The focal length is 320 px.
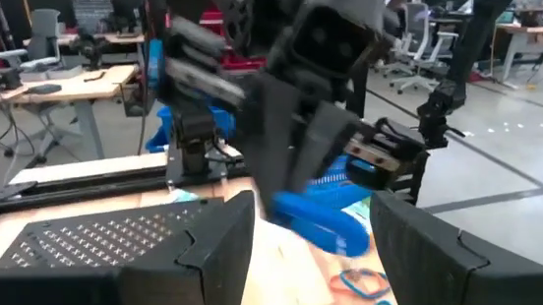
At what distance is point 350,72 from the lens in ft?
0.627

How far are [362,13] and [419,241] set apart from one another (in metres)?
0.141

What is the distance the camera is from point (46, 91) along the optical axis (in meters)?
1.644

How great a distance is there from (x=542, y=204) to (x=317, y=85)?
2469 mm

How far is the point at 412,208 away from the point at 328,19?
4.79 inches

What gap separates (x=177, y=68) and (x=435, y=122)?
0.747 meters

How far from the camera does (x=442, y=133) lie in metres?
0.792

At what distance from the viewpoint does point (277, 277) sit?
1.472 ft

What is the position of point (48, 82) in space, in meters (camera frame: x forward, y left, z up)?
(1.816, 1.238, 0.392)

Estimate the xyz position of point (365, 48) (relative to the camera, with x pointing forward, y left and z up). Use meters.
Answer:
(0.177, -0.053, 0.059)

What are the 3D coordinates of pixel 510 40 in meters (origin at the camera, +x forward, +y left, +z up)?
(4.297, -3.368, 1.576)

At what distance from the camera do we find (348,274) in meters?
0.448

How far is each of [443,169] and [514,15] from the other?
3386 mm

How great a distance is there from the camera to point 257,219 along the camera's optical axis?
567 millimetres

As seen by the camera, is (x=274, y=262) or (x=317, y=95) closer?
(x=317, y=95)

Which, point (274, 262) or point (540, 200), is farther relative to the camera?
point (540, 200)

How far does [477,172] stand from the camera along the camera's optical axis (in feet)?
7.592

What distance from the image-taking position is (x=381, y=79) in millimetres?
4492

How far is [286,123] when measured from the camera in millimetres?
176

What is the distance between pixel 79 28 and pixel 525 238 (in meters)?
4.392

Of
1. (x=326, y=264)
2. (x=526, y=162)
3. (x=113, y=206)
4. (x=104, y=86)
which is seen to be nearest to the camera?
(x=326, y=264)

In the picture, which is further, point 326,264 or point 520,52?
point 520,52

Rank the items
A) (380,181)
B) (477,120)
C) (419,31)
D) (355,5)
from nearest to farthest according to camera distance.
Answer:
(355,5), (380,181), (477,120), (419,31)
